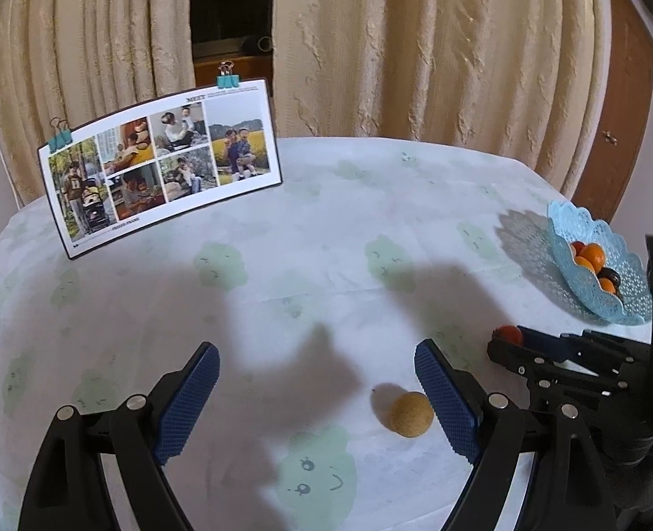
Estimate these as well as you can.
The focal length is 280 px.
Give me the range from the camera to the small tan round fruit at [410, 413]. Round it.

14 cm

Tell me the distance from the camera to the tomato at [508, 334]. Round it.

17 cm

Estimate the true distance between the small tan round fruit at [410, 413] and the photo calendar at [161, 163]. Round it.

33 cm

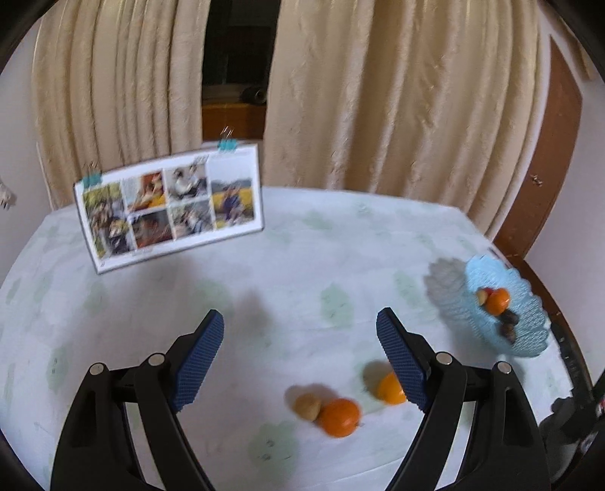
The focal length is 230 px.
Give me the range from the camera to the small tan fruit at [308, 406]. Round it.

17 cm

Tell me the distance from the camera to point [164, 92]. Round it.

40 cm

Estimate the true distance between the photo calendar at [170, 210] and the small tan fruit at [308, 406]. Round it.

31 cm

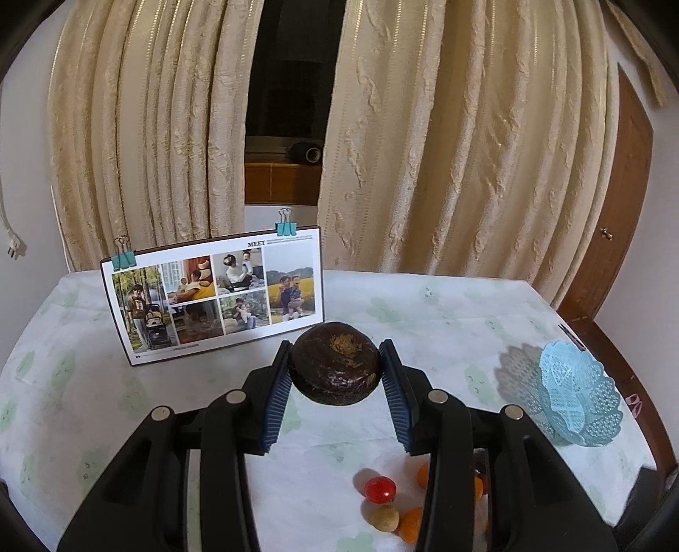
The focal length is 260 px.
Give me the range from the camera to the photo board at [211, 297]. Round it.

30 cm

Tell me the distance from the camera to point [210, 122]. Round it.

43 cm

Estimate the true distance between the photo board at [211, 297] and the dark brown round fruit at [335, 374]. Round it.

25 cm

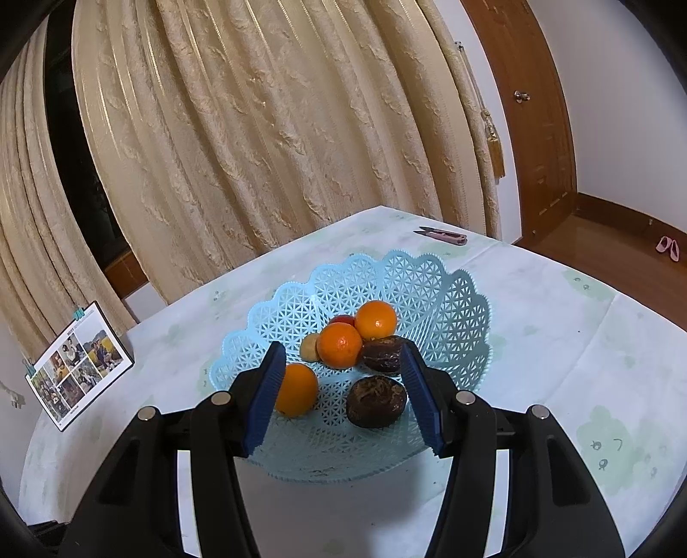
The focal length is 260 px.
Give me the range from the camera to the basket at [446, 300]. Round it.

20 cm

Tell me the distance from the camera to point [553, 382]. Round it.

13 cm

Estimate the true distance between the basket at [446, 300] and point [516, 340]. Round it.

7 cm

